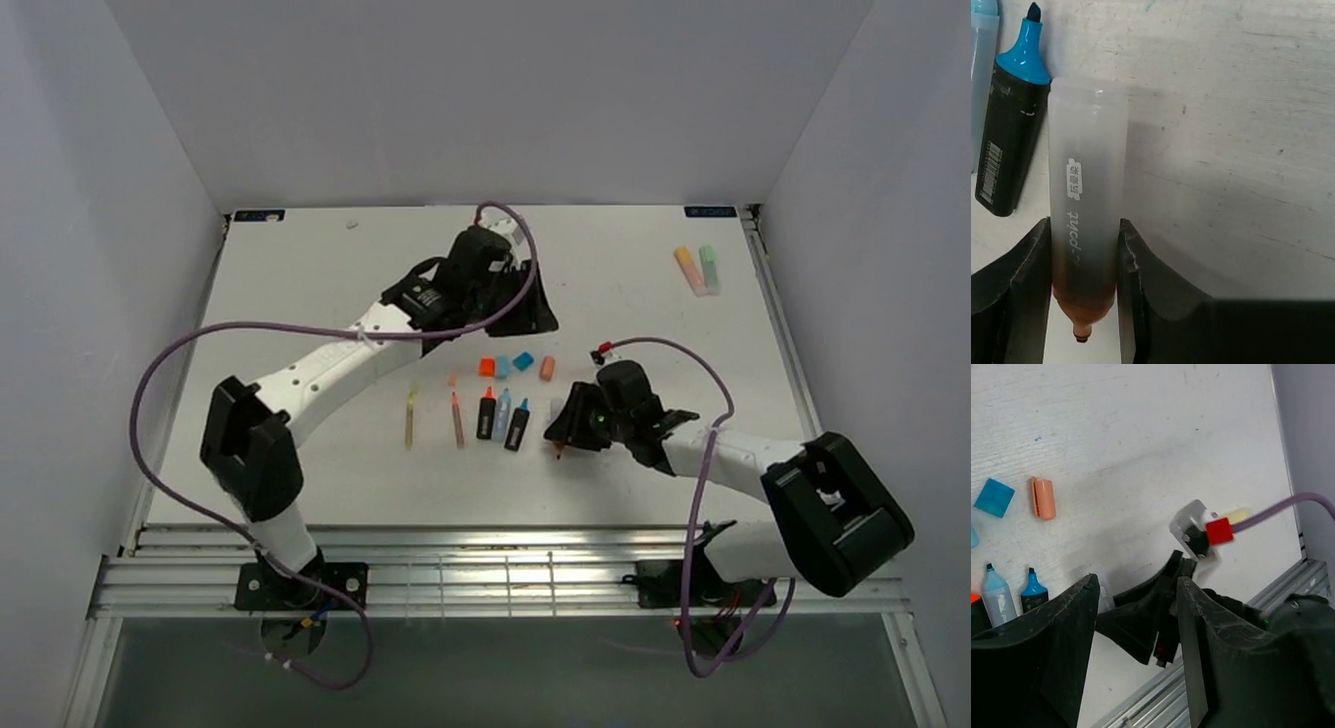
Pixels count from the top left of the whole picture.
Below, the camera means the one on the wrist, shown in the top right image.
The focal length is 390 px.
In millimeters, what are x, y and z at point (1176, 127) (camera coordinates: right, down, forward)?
(8, -19, 140)

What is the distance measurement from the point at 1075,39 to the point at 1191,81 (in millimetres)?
52

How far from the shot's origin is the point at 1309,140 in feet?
0.400

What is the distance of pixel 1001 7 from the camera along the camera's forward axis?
0.162 m

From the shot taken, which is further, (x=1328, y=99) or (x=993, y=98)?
(x=993, y=98)

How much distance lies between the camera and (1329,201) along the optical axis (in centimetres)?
12.4

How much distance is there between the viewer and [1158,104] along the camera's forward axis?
141 millimetres

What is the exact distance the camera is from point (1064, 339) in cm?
19.8

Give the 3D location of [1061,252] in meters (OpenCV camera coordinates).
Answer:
(-0.030, 0.024, 0.125)

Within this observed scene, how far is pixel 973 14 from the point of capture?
154 millimetres

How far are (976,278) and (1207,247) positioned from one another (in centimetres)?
8.7

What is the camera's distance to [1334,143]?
119 millimetres

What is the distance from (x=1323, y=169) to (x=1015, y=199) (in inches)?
5.25

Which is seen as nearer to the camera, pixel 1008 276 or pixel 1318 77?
pixel 1008 276

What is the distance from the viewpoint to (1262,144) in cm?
12.8

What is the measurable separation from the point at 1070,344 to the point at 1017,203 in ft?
0.260

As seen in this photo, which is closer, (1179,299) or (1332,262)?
(1179,299)
